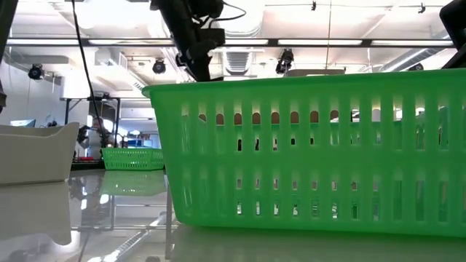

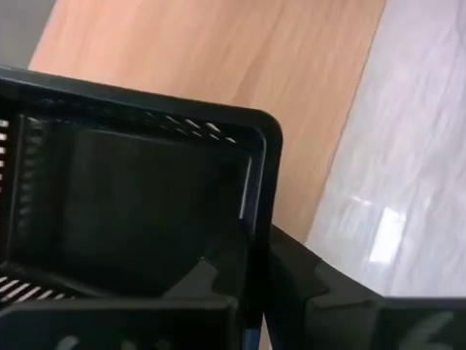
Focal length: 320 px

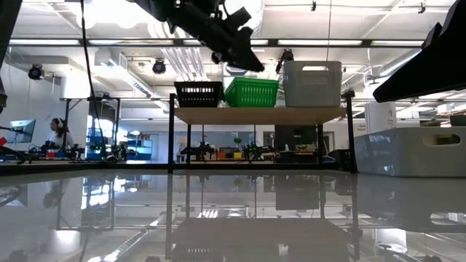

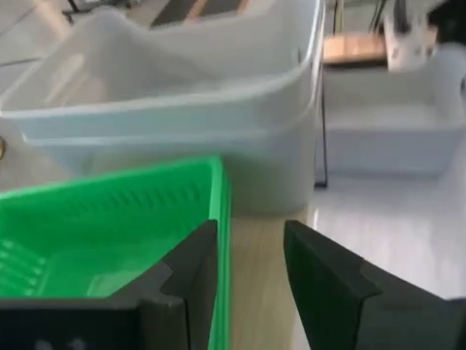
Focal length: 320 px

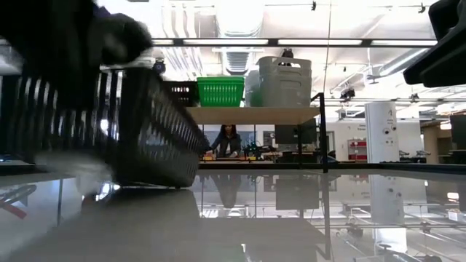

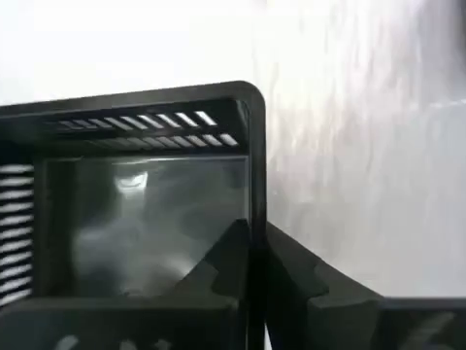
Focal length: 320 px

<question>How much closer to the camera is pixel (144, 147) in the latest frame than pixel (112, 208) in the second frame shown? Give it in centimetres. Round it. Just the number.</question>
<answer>5</answer>
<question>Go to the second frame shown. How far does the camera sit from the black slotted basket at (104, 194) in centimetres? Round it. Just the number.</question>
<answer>20</answer>
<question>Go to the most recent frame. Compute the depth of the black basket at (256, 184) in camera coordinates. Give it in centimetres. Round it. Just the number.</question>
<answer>9</answer>
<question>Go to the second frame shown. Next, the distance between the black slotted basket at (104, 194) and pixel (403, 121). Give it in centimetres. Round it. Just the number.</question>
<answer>26</answer>
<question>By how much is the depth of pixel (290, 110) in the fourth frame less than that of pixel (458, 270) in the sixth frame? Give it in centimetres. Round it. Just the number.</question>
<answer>5</answer>
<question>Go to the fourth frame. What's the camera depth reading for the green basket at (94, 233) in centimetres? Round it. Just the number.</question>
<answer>22</answer>
